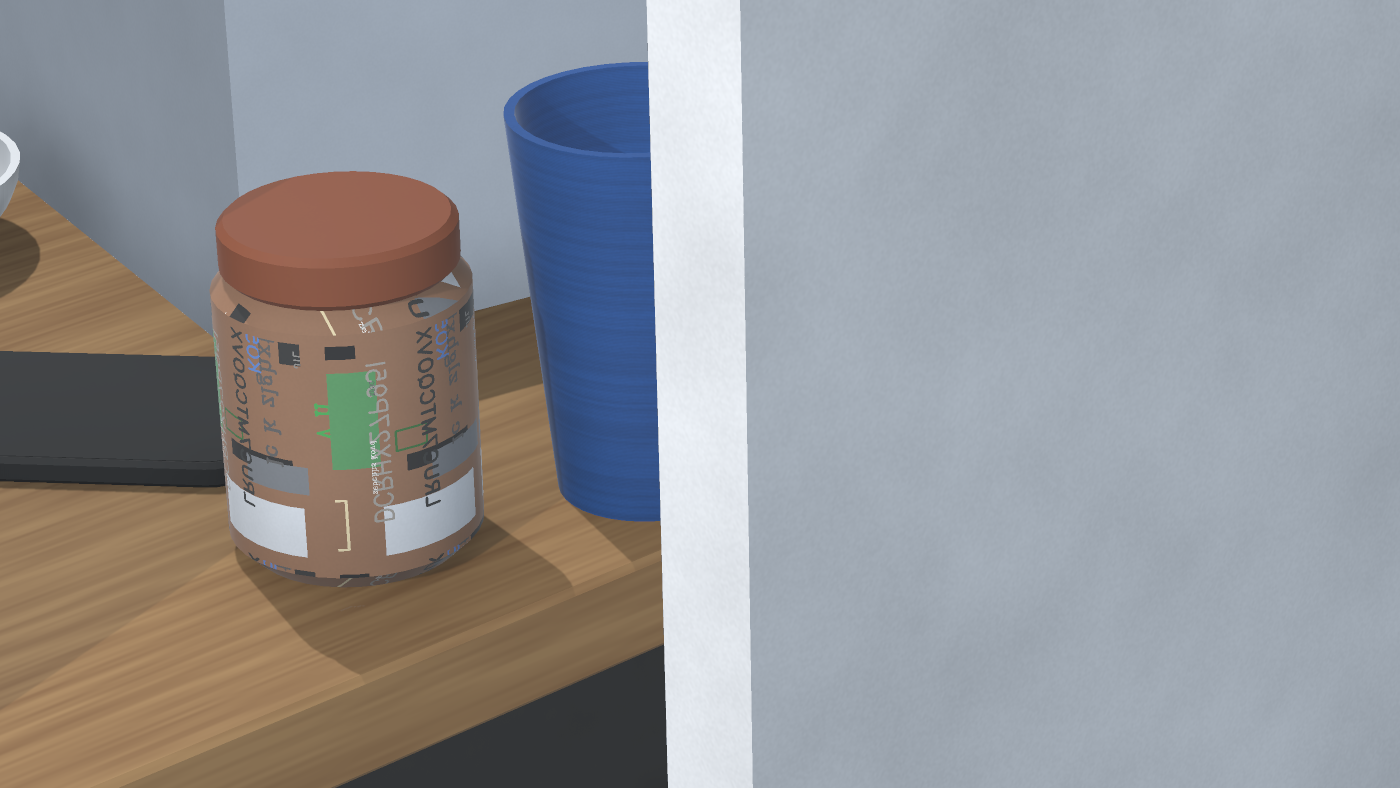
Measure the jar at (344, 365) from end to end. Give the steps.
True size ≈ 11.4 cm
Edges: (335, 172), (356, 586)
Apparent size = √((356 - 335)² + (586 - 172)²) = 415 px
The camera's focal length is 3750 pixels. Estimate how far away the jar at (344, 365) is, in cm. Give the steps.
Depth = focal length · true size / apparent size = 3750 · 11.4 / 415 = 103.0 cm
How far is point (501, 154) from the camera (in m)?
1.176
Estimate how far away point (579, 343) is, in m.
1.033
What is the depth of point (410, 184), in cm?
102.7
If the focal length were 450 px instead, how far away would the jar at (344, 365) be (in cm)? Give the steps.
Depth = focal length · true size / apparent size = 450 · 11.4 / 415 = 12.4 cm
